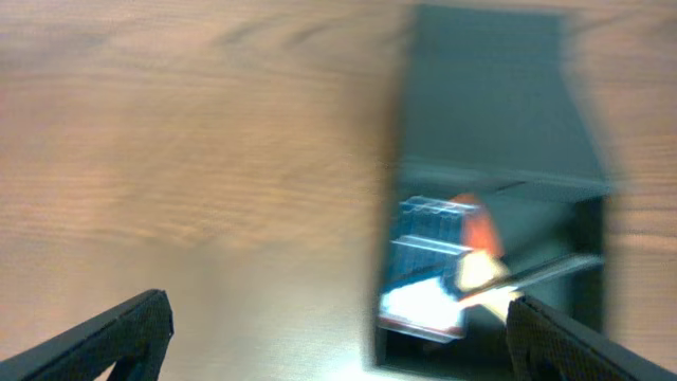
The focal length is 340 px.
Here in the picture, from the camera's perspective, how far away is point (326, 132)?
16.04 inches

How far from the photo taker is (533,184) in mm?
359

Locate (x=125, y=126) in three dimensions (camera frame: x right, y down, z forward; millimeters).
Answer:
(-269, -80, 424)

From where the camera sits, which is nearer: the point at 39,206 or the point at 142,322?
the point at 142,322

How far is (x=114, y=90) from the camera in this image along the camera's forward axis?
1.426 ft

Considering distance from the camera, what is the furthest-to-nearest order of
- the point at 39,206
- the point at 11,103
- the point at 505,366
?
the point at 11,103
the point at 39,206
the point at 505,366

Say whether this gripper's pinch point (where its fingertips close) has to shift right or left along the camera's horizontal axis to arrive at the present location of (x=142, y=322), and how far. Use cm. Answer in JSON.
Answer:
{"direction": "left", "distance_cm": 4.7}

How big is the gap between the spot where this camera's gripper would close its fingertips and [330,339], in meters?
0.30

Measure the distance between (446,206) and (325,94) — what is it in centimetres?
19.4

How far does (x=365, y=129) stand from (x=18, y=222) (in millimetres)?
431

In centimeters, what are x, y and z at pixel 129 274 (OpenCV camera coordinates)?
(-24.2, 9.6, 39.0)

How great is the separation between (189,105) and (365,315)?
1.070ft

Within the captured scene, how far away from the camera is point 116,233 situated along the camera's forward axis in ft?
1.31

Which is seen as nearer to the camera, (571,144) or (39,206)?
(571,144)

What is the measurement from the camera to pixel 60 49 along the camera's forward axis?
0.45 meters

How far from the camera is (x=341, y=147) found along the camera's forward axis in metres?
0.40

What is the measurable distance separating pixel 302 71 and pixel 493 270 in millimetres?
315

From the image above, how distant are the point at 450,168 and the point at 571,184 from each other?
4.41 inches

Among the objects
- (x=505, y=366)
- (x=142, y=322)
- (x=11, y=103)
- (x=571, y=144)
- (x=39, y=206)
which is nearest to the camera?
(x=142, y=322)

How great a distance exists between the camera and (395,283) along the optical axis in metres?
0.35

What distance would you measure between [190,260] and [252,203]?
94mm

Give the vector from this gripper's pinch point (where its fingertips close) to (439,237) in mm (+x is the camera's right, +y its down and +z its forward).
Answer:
(104, 15, 264)

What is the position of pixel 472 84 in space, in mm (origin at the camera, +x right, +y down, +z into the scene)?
(148, -120, 385)

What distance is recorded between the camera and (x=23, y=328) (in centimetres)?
38.5

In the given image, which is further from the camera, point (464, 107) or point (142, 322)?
point (464, 107)

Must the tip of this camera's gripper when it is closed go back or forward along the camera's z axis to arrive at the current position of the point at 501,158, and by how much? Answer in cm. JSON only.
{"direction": "forward", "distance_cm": 22.0}

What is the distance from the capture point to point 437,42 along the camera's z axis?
416 mm
